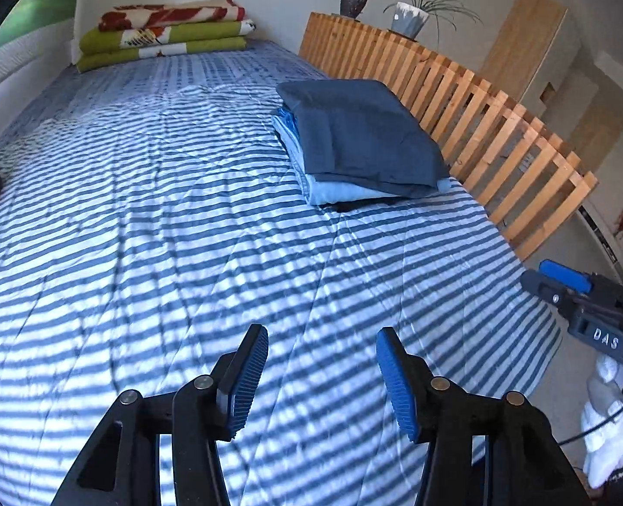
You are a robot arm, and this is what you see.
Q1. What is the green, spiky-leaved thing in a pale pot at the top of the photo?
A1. It is a potted plant.

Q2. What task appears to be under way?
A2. Folding and stacking laundry

Q3. between the wooden slat rail near (472, 108) and the surface at (407, 182) which is further from camera
A3. The wooden slat rail near (472, 108).

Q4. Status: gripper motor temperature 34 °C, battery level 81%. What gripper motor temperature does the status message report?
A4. The gripper motor temperature is reported as 34 °C.

Q5. Which of the surface at (307, 85) and the surface at (395, 163) is at the front, depth-wise?
A5. The surface at (395, 163).

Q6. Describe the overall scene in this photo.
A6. A bed with a blue and white striped cover fills most of the view, with a stack of folded fabric near a slatted wooden rail and more folded textiles at the far end. Two black gripper jaws with blue pads reach in from the bottom, and another black and blue device is at the right edge. Potted plants stand beyond the rail.

